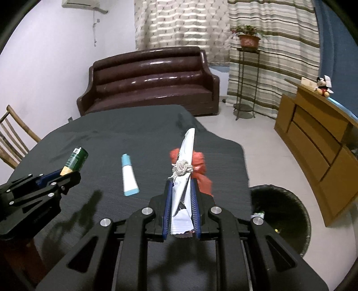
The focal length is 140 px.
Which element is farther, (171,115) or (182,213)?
(171,115)

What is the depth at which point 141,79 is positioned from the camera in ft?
5.716

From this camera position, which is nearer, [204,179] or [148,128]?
[204,179]

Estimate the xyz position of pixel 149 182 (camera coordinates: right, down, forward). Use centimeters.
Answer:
(-5.2, 5.2, 21.4)

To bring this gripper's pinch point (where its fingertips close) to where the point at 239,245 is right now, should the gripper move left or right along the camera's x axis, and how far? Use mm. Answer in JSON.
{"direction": "right", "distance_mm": 26}

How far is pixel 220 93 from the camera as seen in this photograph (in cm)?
209.6

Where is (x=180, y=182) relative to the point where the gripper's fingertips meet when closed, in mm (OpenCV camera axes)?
(-2, -10, -17)

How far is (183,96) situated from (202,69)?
64.3 cm

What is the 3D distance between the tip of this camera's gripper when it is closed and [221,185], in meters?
0.093

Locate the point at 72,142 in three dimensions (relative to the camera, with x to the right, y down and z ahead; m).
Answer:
(-0.339, -0.026, 0.327)

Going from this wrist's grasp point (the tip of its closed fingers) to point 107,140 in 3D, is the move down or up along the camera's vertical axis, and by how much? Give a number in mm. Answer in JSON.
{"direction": "up", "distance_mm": 64}

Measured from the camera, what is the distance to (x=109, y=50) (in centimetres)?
167.5

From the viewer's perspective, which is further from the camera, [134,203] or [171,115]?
[171,115]

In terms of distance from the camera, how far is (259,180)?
0.891m

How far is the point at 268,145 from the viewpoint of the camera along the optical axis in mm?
1206

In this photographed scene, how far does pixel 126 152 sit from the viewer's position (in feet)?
0.905

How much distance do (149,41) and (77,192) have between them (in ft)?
7.912

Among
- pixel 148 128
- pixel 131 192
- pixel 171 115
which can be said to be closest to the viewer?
pixel 131 192

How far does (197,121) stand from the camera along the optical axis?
0.466m

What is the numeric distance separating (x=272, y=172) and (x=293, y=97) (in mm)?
838

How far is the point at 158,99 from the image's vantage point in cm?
152.9

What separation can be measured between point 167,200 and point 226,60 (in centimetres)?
227.0

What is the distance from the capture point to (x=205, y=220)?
0.071 meters

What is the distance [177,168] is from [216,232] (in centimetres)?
7.0

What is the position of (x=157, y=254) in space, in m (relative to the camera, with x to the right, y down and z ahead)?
(-0.028, 0.119, 0.123)

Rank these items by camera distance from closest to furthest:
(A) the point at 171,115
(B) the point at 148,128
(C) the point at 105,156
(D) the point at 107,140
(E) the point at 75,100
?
(C) the point at 105,156
(D) the point at 107,140
(B) the point at 148,128
(A) the point at 171,115
(E) the point at 75,100

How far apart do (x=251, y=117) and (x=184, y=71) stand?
120.0 cm
